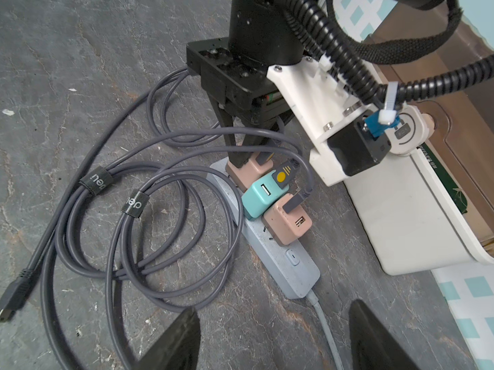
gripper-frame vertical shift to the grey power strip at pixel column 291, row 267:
9 cm down
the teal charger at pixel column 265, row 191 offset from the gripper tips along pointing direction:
14 cm
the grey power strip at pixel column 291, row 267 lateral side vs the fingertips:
right
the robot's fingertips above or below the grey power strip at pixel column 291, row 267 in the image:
below
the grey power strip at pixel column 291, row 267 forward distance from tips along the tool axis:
13 cm
